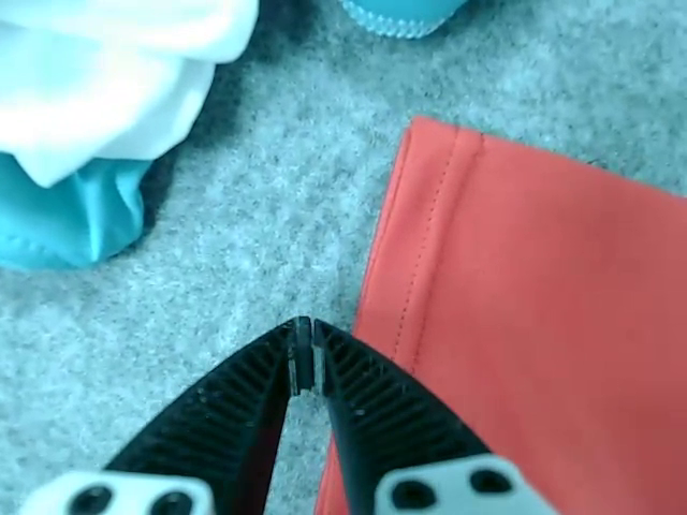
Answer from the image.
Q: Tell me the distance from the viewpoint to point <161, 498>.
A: Approx. 7.2 cm
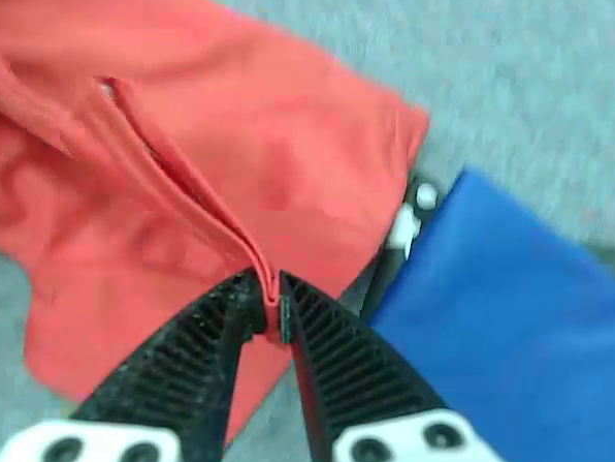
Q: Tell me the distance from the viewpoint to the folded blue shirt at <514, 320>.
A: Approx. 24.6 cm
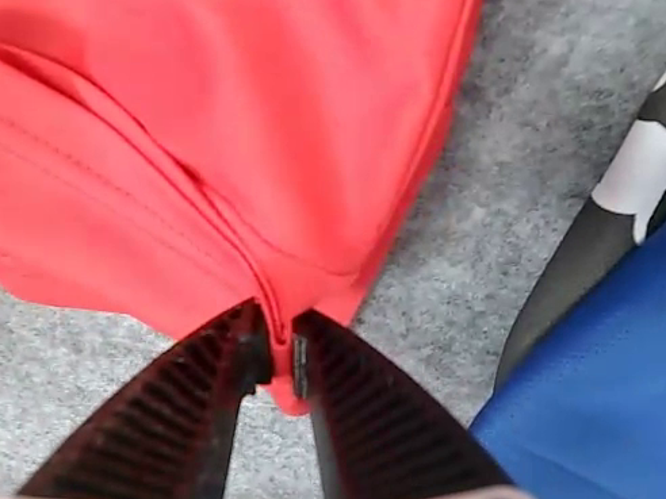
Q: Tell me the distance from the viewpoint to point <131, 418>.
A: Approx. 9.5 cm
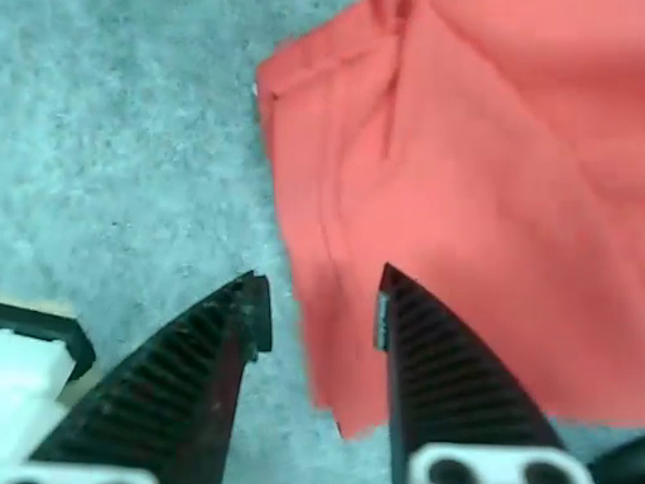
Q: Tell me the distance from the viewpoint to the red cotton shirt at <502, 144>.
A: Approx. 14.5 cm
